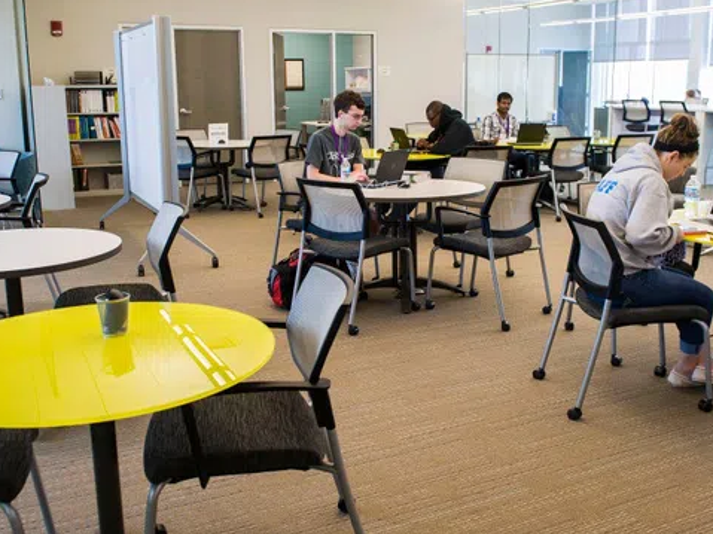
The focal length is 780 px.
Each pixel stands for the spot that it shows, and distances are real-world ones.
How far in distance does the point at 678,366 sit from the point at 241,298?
2.81 metres

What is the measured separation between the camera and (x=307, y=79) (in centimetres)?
1174

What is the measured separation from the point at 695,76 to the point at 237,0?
27.6 feet

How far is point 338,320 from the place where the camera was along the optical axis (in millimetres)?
2080

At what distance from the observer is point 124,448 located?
315cm

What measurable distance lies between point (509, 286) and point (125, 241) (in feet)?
12.0

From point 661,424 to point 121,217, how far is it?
21.5 ft

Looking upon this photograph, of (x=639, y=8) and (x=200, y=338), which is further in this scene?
(x=639, y=8)

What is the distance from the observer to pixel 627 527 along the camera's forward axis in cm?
256

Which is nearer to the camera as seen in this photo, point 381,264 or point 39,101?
point 381,264

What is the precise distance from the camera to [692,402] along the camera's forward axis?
138 inches

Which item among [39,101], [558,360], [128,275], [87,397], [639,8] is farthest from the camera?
[639,8]

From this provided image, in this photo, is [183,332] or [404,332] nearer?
[183,332]

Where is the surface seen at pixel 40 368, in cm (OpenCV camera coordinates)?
(-76, 24, 192)

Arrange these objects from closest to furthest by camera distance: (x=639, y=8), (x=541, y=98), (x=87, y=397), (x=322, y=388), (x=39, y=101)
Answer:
(x=87, y=397)
(x=322, y=388)
(x=39, y=101)
(x=541, y=98)
(x=639, y=8)

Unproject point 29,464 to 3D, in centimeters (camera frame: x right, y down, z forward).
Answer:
(-84, 51, 206)

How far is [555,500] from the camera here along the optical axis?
2725 millimetres

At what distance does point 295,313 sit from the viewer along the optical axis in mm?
2454

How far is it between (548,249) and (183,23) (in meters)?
6.38

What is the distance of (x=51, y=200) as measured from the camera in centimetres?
912

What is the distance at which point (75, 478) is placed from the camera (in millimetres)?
2969

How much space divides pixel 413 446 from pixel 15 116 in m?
7.61

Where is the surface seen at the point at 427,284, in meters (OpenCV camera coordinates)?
(0.46, 0.11, 5.04)
